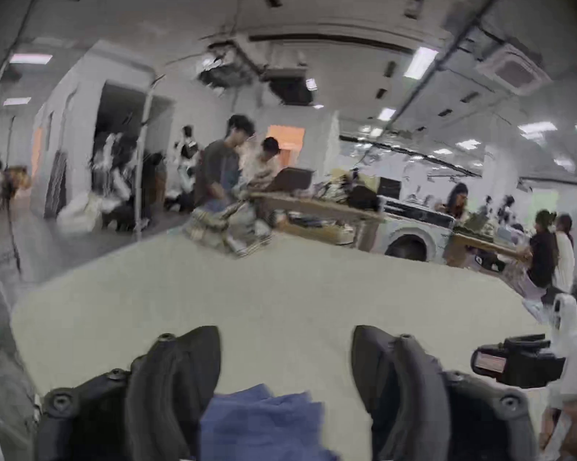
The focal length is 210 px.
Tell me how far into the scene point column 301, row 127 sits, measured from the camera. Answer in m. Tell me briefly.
Point column 301, row 127 appears at a camera distance of 5.77 m.
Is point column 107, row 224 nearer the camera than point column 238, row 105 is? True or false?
true
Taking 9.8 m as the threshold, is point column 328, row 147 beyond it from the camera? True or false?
false
